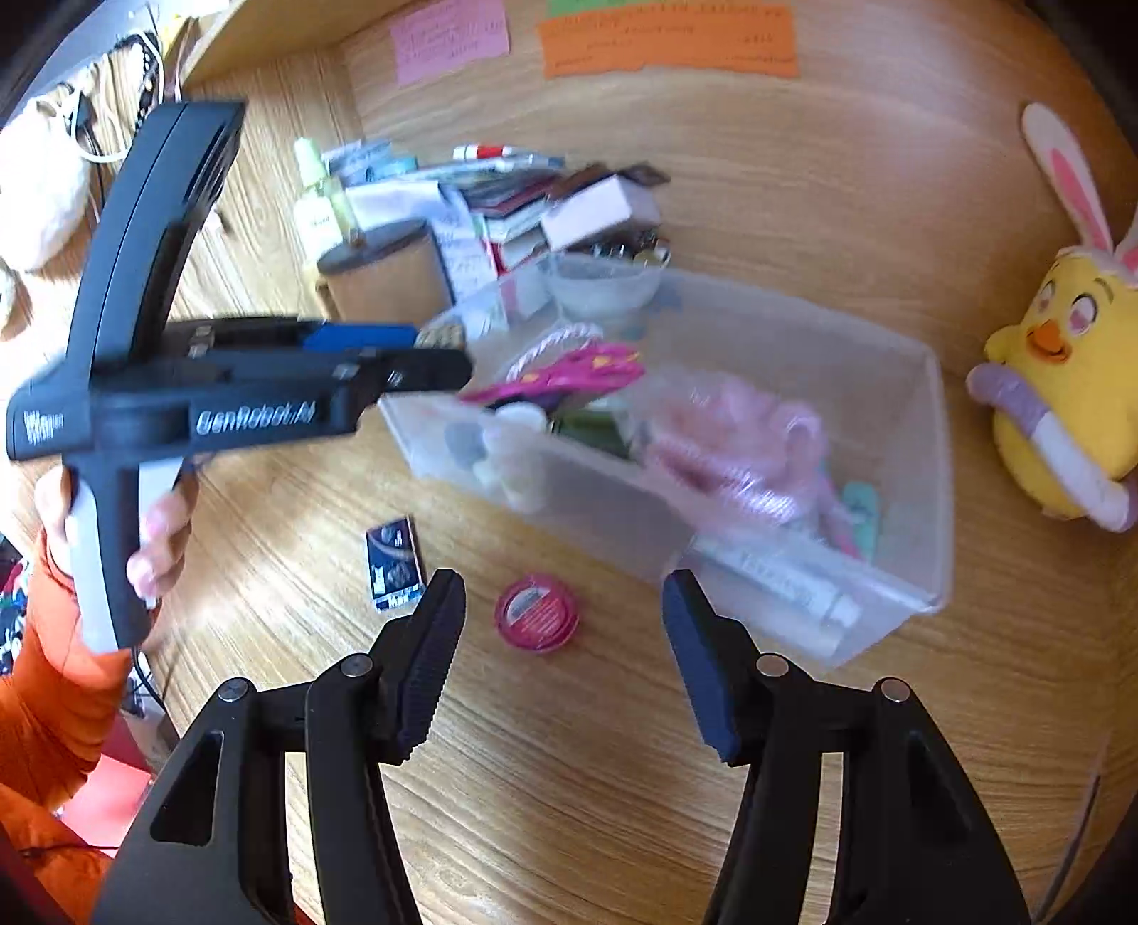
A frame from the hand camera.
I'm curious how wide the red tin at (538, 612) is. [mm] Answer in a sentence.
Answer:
The real width of the red tin at (538, 612) is roughly 36 mm.
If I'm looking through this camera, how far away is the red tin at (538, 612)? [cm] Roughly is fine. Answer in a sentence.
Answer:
From the lens, the red tin at (538, 612) is about 18 cm away.
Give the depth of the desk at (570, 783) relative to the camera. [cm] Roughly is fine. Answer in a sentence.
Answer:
The camera sees the desk at (570, 783) at a depth of 14 cm.
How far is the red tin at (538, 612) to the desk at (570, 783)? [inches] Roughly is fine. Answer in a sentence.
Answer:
The direct distance between the red tin at (538, 612) and the desk at (570, 783) works out to 3 in.
